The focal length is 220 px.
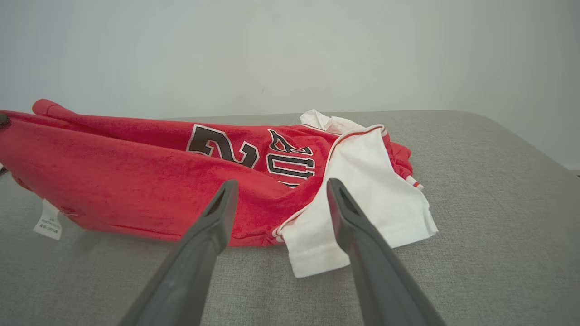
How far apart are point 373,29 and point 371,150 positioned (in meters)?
0.471

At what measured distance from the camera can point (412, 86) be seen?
59.5cm

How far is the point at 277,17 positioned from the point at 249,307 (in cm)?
60.9

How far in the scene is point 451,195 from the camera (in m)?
0.246

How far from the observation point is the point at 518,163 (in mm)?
296

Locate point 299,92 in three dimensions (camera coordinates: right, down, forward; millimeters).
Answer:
(27, -249, 627)

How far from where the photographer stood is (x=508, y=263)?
18.6 centimetres

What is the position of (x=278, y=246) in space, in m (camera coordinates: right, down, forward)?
(-0.011, 0.063, 0.213)

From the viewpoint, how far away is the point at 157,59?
0.605 metres

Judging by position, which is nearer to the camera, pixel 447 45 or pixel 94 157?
pixel 94 157

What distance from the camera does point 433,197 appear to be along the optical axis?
0.246m

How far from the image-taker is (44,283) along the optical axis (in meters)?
0.200

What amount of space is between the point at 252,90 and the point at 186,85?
19.6 cm

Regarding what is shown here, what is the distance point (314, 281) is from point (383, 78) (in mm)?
585

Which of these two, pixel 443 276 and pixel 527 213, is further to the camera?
pixel 527 213

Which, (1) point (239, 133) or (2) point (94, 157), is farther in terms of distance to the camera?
(1) point (239, 133)

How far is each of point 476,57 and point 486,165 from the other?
0.438 m

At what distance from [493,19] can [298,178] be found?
2.108ft

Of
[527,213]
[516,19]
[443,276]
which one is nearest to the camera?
[443,276]

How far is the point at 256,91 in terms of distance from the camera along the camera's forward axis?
635mm

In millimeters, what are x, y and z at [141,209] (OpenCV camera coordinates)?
(-138, 27, 203)

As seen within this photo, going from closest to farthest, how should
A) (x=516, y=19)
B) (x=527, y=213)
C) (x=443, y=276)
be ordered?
1. (x=443, y=276)
2. (x=527, y=213)
3. (x=516, y=19)

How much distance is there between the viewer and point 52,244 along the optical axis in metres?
0.229
